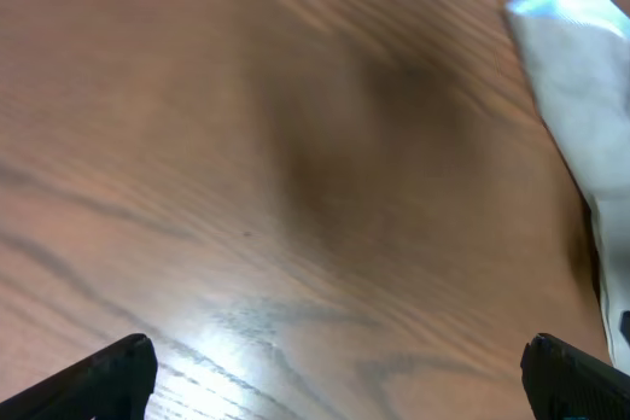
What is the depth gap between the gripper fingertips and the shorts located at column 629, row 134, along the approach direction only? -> Around 242 mm
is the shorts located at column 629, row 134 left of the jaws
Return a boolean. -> False
